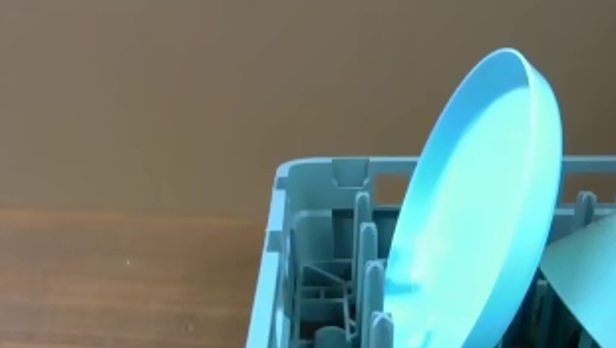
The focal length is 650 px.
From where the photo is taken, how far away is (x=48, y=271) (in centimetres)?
54.9

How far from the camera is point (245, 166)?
62.6 centimetres

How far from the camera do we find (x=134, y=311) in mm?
487

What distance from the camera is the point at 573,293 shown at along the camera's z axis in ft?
0.993

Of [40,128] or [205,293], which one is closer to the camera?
[205,293]

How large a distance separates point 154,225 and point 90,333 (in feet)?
0.604

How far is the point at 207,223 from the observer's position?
637 millimetres

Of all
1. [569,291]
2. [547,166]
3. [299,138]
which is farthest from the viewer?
[299,138]

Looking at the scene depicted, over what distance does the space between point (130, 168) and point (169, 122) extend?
0.066m

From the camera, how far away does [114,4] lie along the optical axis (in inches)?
23.22

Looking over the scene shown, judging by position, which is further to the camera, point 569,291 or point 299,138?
point 299,138

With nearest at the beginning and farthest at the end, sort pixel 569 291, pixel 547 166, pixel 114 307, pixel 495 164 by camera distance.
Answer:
pixel 547 166, pixel 569 291, pixel 495 164, pixel 114 307

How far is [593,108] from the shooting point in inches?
22.32

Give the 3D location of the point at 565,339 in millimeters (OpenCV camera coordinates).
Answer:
(149, 96, 362)

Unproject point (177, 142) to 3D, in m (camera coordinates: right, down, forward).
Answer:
(-0.124, -0.029, 0.627)

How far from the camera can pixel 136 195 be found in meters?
0.653

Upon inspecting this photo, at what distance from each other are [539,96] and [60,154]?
0.505 meters

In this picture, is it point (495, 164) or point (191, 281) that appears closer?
point (495, 164)

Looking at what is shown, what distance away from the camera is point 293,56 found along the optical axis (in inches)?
23.05

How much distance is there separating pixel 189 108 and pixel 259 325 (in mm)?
363

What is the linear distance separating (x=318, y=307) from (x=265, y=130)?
0.705 ft

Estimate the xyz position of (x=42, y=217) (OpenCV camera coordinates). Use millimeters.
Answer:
(-269, 45, 660)

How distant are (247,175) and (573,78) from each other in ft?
1.009
